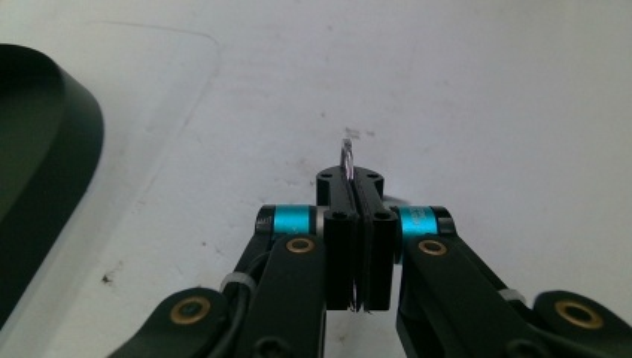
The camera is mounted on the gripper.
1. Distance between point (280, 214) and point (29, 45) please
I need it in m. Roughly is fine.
roughly 0.29 m
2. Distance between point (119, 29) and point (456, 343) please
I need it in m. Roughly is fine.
roughly 0.29 m
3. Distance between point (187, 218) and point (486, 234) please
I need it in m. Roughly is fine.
roughly 0.15 m
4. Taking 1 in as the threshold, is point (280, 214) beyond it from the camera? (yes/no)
Yes.
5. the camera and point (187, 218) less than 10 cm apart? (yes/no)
No.
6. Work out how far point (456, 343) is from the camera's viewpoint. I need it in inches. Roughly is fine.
I'd estimate 2 in.
